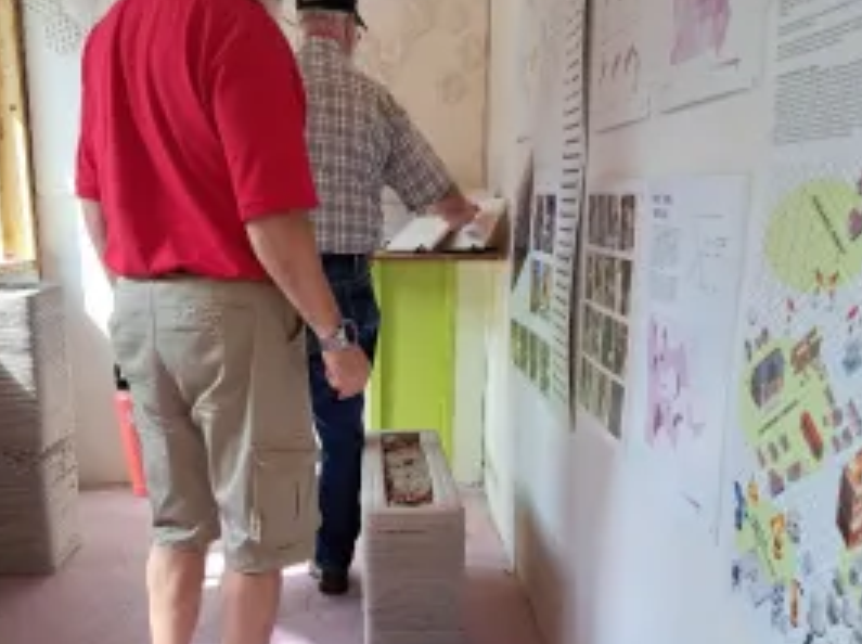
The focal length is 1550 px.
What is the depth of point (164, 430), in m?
3.031
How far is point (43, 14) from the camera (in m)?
4.808
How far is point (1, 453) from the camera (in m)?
4.129
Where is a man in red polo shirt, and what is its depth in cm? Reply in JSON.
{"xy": [216, 284], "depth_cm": 288.8}
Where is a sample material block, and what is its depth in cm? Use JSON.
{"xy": [21, 424], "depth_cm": 411.2}
